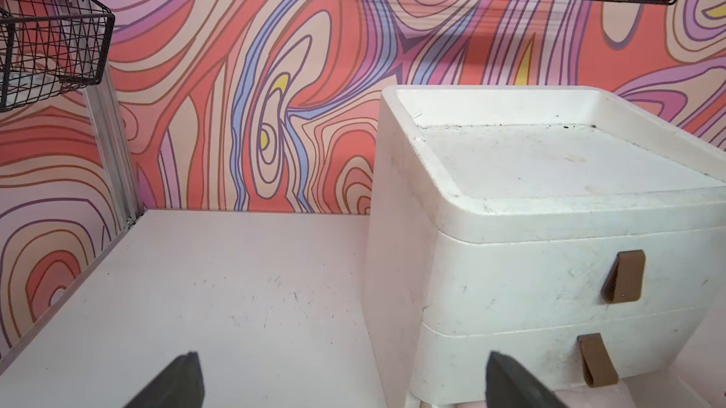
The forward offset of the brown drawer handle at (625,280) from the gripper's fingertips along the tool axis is 11.3 centimetres.
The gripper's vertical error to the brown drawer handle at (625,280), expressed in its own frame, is 6.9 centimetres down.
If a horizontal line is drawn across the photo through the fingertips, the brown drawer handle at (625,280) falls above it.
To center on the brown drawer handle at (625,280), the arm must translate right.
